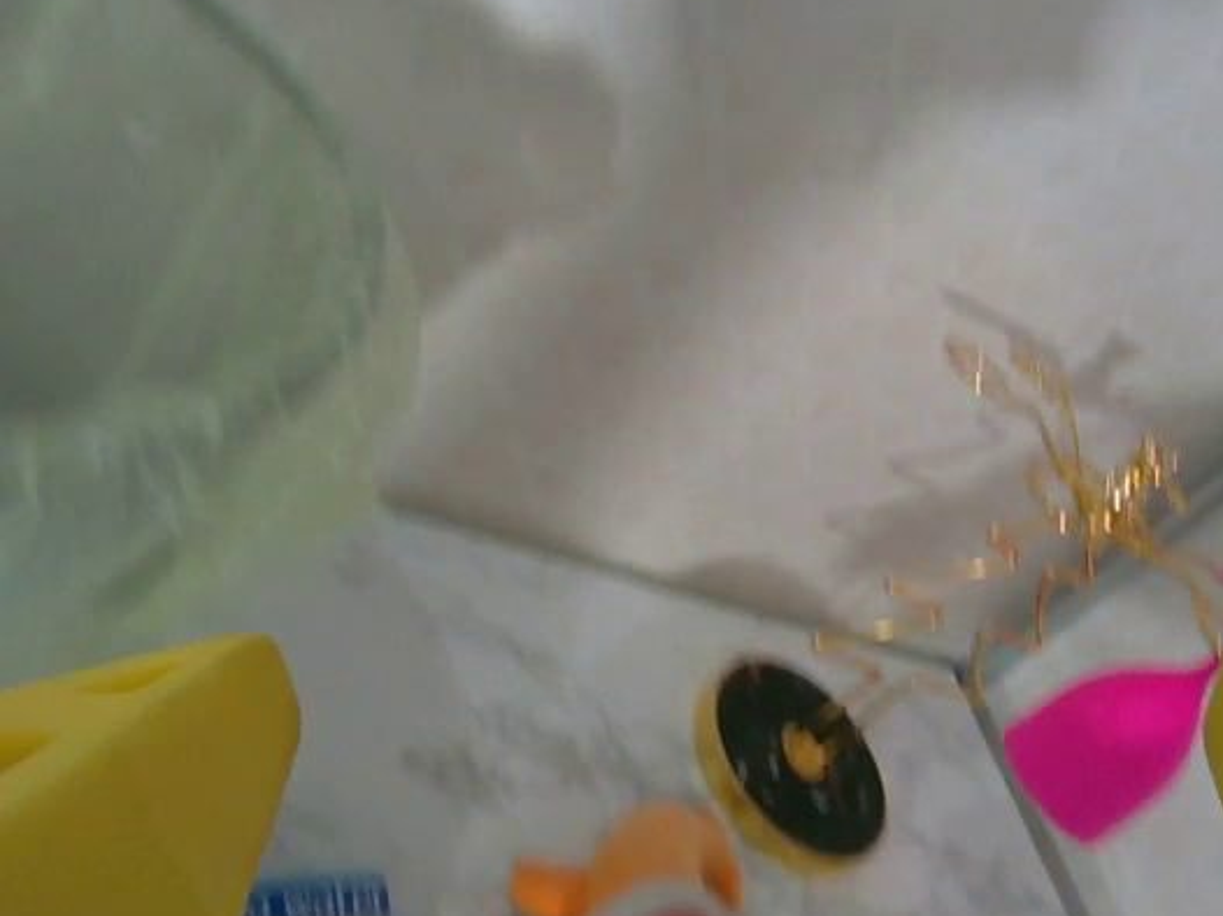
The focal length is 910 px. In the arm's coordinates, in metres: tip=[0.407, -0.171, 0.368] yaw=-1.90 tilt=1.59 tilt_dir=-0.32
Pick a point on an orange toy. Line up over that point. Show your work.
Orange toy: pixel (668, 840)
Where the gripper would land: below the image
Error right in the image: about 0.170 m
Error up in the image: about 0.224 m
Image right, in the arm's axes = (cos(yaw), sin(yaw)) = (cos(-1.90), sin(-1.90)) = (-0.323, -0.946)
Image up, in the arm's axes = (-sin(yaw), cos(yaw)) = (0.946, -0.323)
Move = error right * image right + error up * image up = 0.170 * (-0.323, -0.946) + 0.224 * (0.946, -0.323) = (0.157, -0.233) m
Goal = tip + move = (0.407, -0.171) + (0.157, -0.233) = (0.564, -0.404) m
Distance to move = sqrt(0.157^2 + (-0.233)^2) = 0.281 m
Lined up before moving (within 0.02 m)? 0.281 >= 0.02, so no
